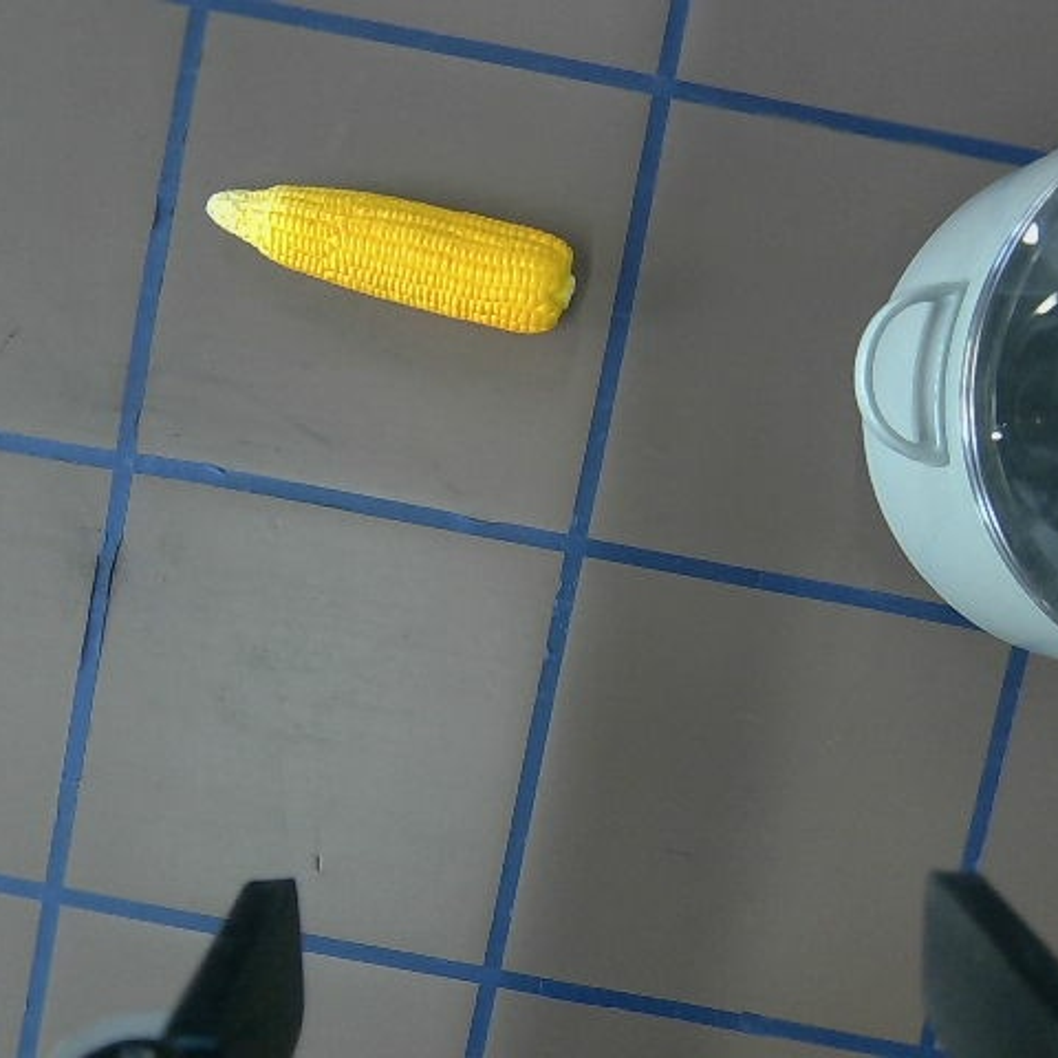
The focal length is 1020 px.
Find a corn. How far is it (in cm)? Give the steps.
Location: (466, 265)
Edges: (207, 204), (572, 291)
Size in the image = sqrt((572 - 207)^2 + (291 - 204)^2) = 375 px
Real size: about 18.5 cm
Distance = focal length * real size / size in the image = 1020 * 18.5 / 375 = 50.3 cm
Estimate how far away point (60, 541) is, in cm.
53.6
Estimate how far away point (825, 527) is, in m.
0.532
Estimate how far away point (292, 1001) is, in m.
0.141
